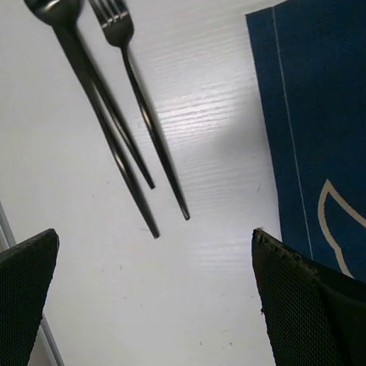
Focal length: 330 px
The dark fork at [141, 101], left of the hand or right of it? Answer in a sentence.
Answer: Pretty sure it's left.
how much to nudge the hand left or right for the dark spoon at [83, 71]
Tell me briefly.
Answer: Looks like 7 cm left.
